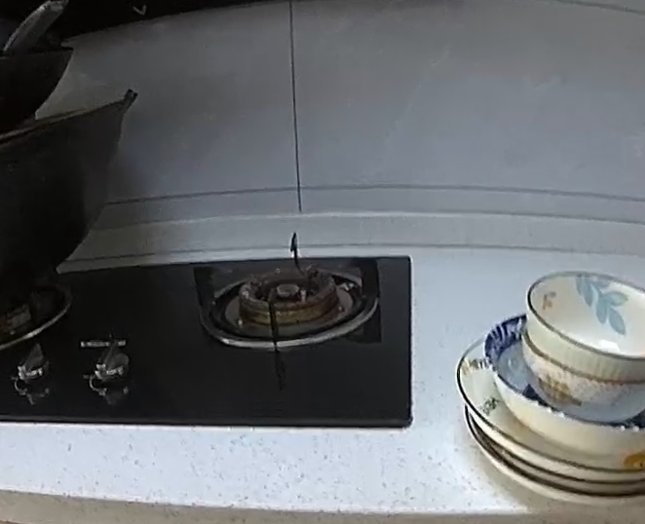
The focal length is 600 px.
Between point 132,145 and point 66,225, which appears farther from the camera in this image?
point 132,145

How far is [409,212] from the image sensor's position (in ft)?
3.01

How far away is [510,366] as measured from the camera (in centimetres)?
40.2

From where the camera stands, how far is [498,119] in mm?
849

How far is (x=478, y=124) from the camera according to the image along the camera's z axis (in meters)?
0.86

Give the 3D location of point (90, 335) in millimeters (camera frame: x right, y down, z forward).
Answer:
(-290, 79, 704)

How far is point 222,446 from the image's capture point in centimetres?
48.5

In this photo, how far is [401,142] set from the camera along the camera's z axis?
883mm

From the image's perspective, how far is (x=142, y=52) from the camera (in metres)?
0.88

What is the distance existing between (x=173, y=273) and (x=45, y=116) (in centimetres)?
37.8

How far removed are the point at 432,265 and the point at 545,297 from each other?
0.40m

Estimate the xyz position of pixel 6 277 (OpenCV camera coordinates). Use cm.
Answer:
(-37.8, -0.2, 64.9)

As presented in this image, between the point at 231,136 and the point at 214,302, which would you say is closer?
the point at 214,302

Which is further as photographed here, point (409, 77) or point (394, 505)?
point (409, 77)

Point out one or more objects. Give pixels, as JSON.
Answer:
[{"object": "black glass gas hob", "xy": [170, 344]}]

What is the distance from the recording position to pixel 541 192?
878 millimetres

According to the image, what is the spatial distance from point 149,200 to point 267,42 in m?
0.32
